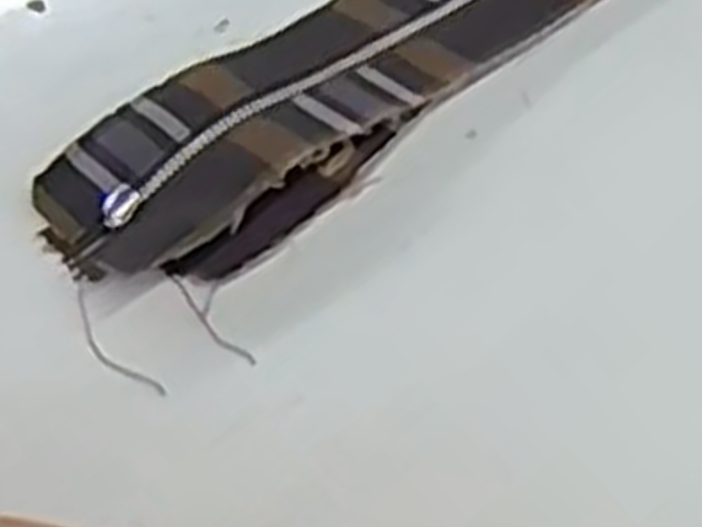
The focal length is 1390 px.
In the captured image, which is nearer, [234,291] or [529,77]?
[234,291]

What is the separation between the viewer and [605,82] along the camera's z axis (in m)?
0.451

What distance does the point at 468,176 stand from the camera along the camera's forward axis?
0.422 meters

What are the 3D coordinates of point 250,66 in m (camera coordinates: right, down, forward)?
(-0.033, -0.064, 0.453)

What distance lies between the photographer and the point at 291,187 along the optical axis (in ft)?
1.331

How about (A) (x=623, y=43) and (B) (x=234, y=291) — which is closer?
(B) (x=234, y=291)

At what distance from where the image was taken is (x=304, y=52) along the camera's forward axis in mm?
459

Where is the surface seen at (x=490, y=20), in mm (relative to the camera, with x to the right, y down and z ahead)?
(48, -83, 471)

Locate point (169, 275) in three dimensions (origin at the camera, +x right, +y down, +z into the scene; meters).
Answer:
(-0.051, 0.003, 0.399)

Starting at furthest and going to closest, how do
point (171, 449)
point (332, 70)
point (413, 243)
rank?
point (332, 70)
point (413, 243)
point (171, 449)

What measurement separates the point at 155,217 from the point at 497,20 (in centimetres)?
14.2

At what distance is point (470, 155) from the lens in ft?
1.409

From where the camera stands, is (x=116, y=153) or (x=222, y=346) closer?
(x=222, y=346)

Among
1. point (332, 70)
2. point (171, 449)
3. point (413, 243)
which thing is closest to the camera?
point (171, 449)

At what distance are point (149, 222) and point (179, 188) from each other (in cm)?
1.4

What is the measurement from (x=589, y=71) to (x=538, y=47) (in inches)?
0.79

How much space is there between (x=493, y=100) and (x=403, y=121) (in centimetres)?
3.5

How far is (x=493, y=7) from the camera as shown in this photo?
1.557ft

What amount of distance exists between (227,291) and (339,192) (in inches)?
1.87

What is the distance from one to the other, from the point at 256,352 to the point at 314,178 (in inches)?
2.21

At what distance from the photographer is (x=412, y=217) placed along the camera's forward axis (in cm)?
41.2

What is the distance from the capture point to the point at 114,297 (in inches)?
15.77

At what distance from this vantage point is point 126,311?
15.71 inches
